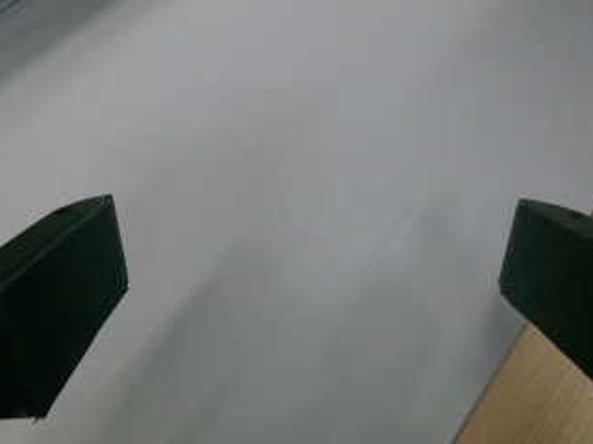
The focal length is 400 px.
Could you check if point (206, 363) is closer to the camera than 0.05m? No.
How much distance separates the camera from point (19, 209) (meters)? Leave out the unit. 0.135
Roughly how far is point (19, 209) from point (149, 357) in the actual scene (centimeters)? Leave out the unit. 7.3
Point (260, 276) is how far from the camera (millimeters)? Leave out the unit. 121
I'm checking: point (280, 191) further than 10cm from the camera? Yes.
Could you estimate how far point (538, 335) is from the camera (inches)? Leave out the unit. 4.4
